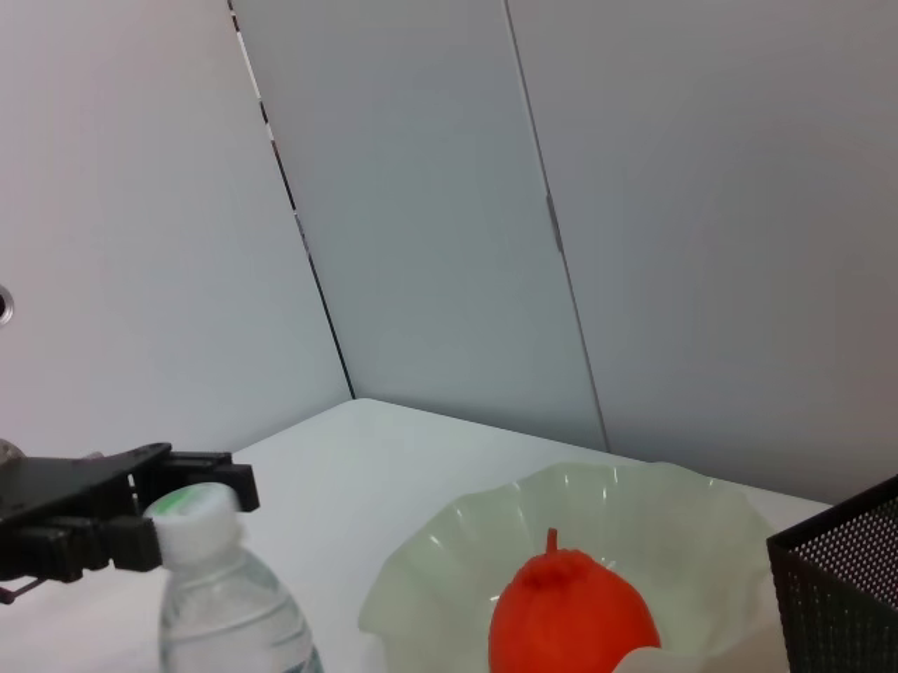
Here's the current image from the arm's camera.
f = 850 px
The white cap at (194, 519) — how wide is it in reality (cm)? 3.1
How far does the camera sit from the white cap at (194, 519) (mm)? 320
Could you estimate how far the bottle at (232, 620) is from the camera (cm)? 32.7
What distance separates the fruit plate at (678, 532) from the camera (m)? 0.499
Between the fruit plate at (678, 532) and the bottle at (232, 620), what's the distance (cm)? 27.5
